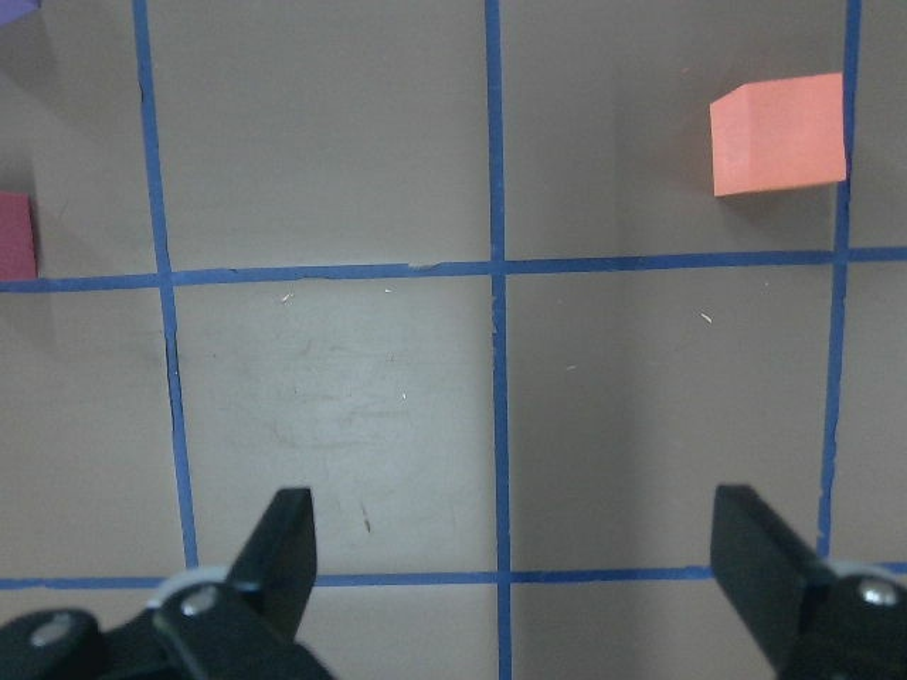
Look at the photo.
Question: What is the Euclidean distance from the gripper fingertips to the orange block at (775, 128), in m?
Answer: 0.336 meters.

